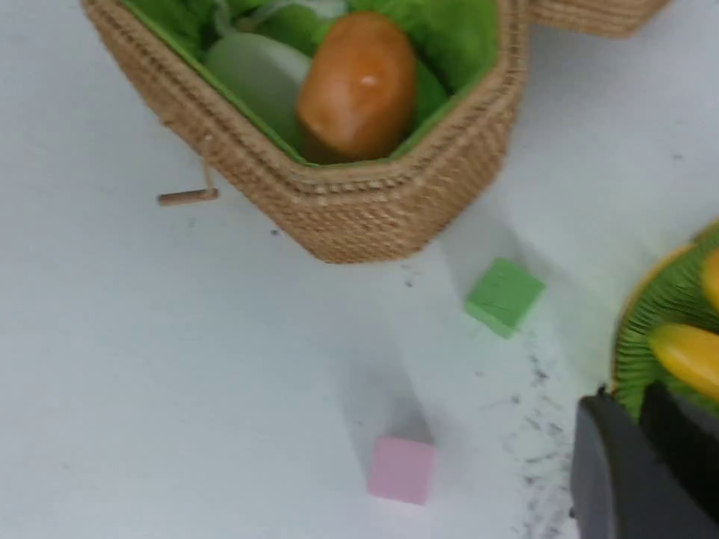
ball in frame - False
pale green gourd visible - True
